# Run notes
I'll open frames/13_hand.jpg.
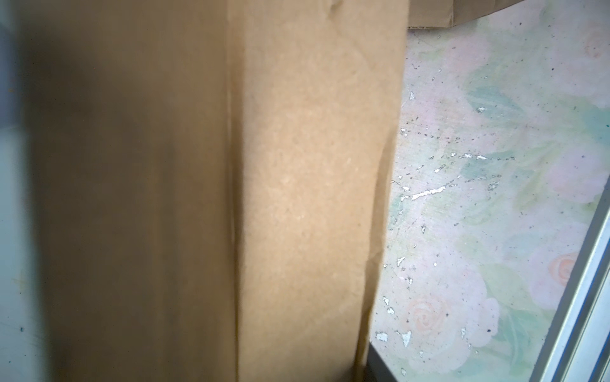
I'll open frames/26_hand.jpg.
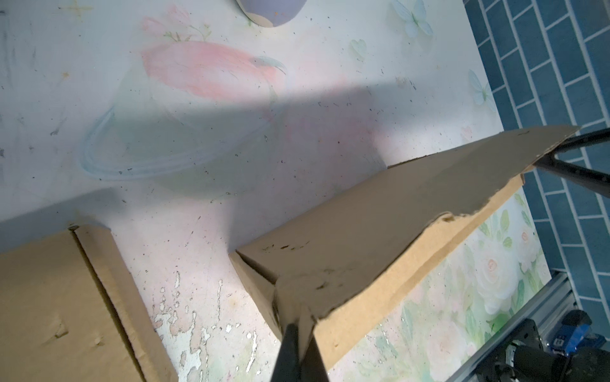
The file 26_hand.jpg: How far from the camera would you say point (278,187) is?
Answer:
0.294 m.
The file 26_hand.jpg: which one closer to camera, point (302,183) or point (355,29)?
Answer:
The nearer one is point (302,183).
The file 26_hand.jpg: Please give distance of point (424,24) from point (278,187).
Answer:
Roughly 0.502 m in a straight line.
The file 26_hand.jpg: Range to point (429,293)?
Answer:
Around 0.369 m.
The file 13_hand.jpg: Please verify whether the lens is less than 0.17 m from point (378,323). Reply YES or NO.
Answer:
NO
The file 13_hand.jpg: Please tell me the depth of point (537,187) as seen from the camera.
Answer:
Approximately 0.200 m.
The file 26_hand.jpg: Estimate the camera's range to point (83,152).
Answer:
Somewhere near 0.222 m.
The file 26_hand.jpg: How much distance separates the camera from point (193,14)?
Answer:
Estimated at 0.285 m.
